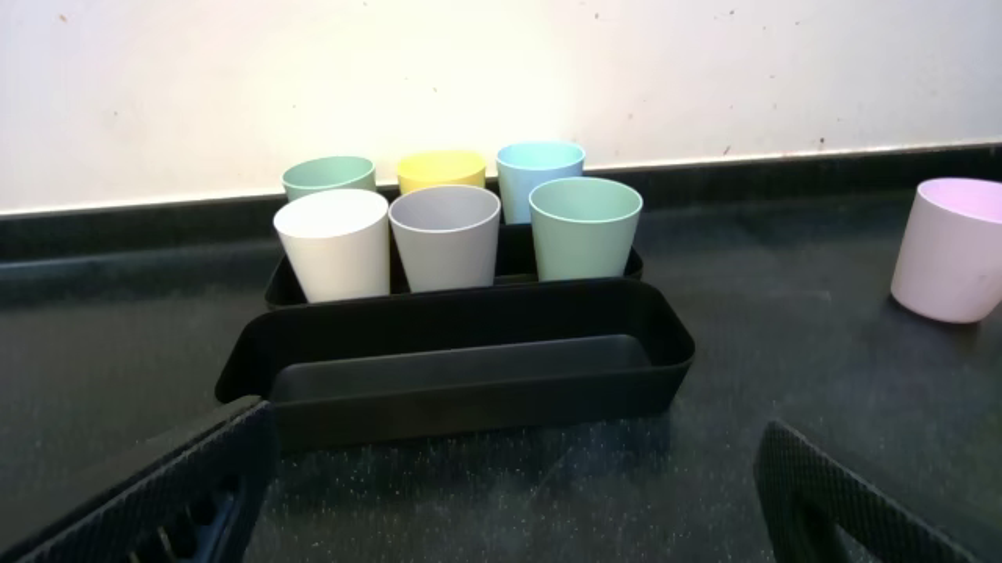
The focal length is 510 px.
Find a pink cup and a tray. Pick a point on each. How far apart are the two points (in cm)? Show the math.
Pink cup: at (947, 272), depth ≈ 34.0 cm
Tray: at (561, 352), depth ≈ 33.9 cm
Difference across the image ≈ 26.8 cm
Depth difference = 34.0 - 33.9 = 0.1 cm
Straight-line distance = √(difference across the image² + depth difference²) = √(26.8² + 0.1²) = 26.8 cm
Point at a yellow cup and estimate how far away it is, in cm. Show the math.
Pixel: (418, 174)
Edge pixels: (397, 173), (485, 166)
Size in the image = √((485 - 397)² + (173 - 166)²) = 88 px
Real size ≈ 6.9 cm
Distance from the camera = focal length · real size / size in the image = 510 · 6.9 / 88 = 40.0 cm
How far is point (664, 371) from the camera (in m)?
0.265
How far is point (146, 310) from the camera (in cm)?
41.1
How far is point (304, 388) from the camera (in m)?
0.322
